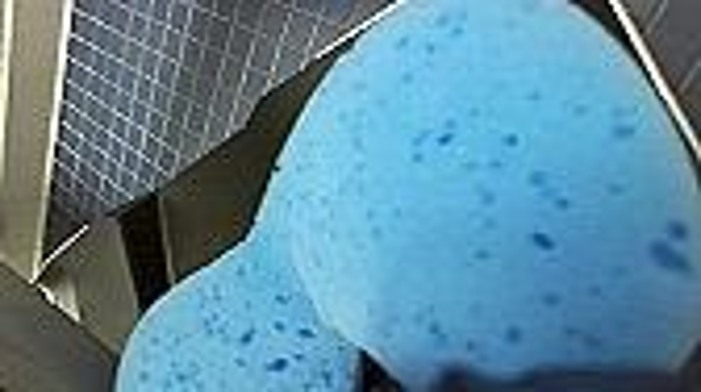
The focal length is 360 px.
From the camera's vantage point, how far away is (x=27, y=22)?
2.526ft

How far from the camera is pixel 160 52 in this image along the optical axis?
685 mm

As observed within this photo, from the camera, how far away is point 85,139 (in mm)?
846

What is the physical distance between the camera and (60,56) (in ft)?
2.750

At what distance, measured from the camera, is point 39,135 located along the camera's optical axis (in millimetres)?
894

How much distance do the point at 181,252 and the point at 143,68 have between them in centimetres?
50.7

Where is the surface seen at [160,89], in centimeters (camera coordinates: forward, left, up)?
(70.0, 34.7, 21.2)

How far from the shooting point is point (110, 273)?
15.08 inches

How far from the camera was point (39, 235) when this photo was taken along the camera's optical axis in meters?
1.020

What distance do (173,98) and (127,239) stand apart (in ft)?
1.321

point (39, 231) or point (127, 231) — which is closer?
point (127, 231)

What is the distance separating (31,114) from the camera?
2.811 feet

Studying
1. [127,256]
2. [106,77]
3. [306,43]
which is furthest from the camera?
[106,77]

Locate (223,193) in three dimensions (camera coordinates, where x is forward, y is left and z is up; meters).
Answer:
(0.345, 0.111, 0.005)

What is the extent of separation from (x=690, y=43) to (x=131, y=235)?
587mm

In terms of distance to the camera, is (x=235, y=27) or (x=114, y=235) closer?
(x=114, y=235)

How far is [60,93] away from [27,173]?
22.8 cm
